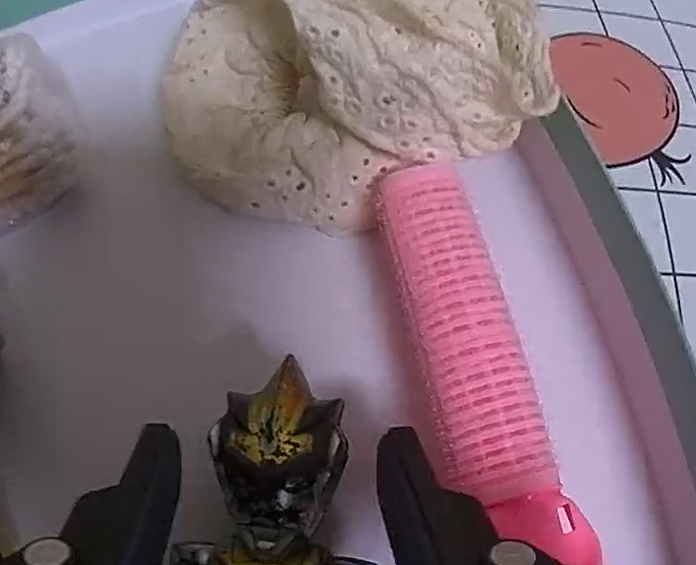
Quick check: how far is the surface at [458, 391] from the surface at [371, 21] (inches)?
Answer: about 3.5 in
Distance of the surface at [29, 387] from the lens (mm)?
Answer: about 153 mm
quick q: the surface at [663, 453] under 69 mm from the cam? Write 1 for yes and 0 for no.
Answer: 0
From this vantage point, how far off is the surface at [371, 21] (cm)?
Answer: about 13.7 cm
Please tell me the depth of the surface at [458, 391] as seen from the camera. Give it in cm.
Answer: about 12.5 cm
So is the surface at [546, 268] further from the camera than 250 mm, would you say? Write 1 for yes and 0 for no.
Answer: 0
